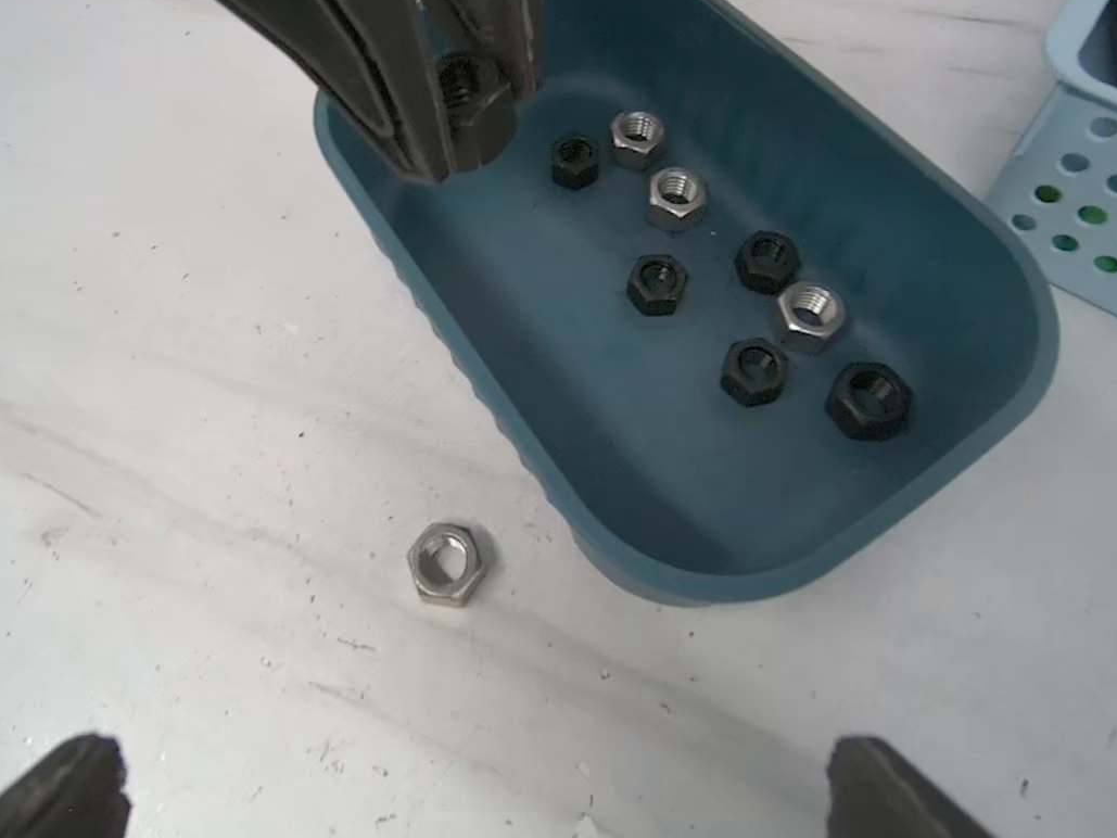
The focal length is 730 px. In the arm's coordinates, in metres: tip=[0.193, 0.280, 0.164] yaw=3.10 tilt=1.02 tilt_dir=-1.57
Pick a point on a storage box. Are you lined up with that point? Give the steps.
Storage box: at (1032, 340)
Spot straight below the gripper: (513, 819)
Gap right in the picture ≈ 0.155 m
Gap up in the picture ≈ 0.111 m
Picture right, in the arm's axes = (cos(yaw), sin(yaw)) = (cos(3.10), sin(3.10)) = (-0.999, 0.042)
Picture up, in the arm's axes = (-sin(yaw), cos(yaw)) = (-0.042, -0.999)
Move = gap right · picture right + gap up · picture up = 0.155 · (-0.999, 0.042) + 0.111 · (-0.042, -0.999) = (-0.160, -0.104) m
New position = tip + move = (0.193, 0.280) + (-0.160, -0.104) = (0.033, 0.176) m
Length of the move = √((-0.160)² + (-0.104)²) = 0.191 m
Lined up (within 0.02 m)? 0.191 ≥ 0.02, so no
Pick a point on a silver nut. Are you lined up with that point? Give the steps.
Silver nut: at (449, 562)
Spot straight below the gripper: (513, 819)
Gap right in the picture ≈ -0.021 m
Gap up in the picture ≈ 0.073 m
Picture right, in the arm's axes = (cos(yaw), sin(yaw)) = (cos(3.10), sin(3.10)) = (-0.999, 0.042)
Picture up, in the arm's axes = (-sin(yaw), cos(yaw)) = (-0.042, -0.999)
Move = gap right · picture right + gap up · picture up = -0.021 · (-0.999, 0.042) + 0.073 · (-0.042, -0.999) = (0.018, -0.074) m
New position = tip + move = (0.193, 0.280) + (0.018, -0.074) = (0.211, 0.206) m
Length of the move = √(0.018² + (-0.074)²) = 0.076 m
Lined up (within 0.02 m)? 0.076 ≥ 0.02, so no
